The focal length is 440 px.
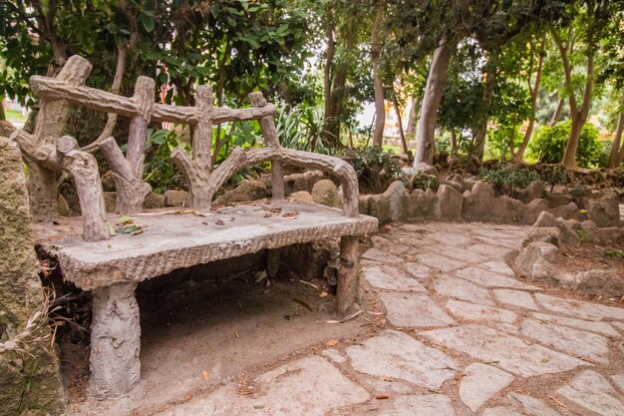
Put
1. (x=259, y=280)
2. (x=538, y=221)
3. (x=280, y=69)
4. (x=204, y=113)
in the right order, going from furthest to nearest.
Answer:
(x=538, y=221) → (x=280, y=69) → (x=259, y=280) → (x=204, y=113)

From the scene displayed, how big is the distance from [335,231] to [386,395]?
2.53 feet

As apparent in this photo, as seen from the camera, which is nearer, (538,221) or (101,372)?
(101,372)

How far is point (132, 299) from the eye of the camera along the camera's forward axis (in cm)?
156

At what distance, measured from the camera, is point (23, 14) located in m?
2.85

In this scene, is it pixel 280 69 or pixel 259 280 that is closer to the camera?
pixel 259 280

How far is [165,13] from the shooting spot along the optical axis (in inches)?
115

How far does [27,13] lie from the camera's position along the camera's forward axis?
2.94 metres

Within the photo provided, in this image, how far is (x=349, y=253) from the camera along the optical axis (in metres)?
2.39

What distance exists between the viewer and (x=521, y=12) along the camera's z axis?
506 cm

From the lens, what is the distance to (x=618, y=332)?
257 cm

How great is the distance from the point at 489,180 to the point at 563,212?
3.59 feet

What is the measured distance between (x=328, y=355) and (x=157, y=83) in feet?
7.10

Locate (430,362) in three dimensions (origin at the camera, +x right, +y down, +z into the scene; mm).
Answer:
(555, 726, 2059)

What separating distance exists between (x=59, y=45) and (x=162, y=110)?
4.66 ft

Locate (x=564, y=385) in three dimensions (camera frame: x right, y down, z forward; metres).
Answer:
(1.12, 0.79, 1.94)

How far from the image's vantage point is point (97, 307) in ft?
5.03

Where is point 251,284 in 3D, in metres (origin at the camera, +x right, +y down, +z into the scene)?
(-0.38, 0.48, 2.76)

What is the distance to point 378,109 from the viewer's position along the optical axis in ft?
26.7

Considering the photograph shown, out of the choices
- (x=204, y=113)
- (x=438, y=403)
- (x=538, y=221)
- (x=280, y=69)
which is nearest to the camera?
(x=438, y=403)

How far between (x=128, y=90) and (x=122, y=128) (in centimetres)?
29

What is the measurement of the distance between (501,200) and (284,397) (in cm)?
462

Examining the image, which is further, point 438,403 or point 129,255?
point 438,403
